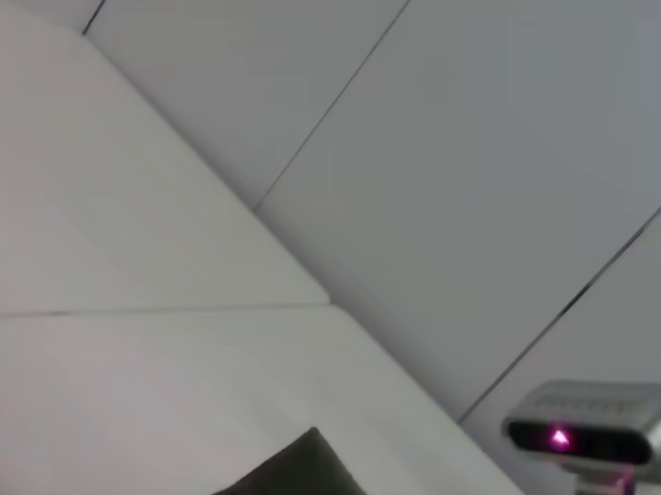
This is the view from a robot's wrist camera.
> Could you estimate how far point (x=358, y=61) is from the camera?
Depth: 42.5 inches.
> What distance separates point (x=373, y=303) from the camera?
The depth is 41.9 inches.
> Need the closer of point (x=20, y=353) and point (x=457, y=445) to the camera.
Point (x=20, y=353) is in front.
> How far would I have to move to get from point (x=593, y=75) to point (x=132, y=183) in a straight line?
Approximately 21.0 inches.
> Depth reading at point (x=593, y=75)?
37.5 inches.
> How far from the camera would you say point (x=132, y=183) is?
The camera is 36.1 inches from point (x=132, y=183).
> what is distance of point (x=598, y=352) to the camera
Looks like 37.2 inches.
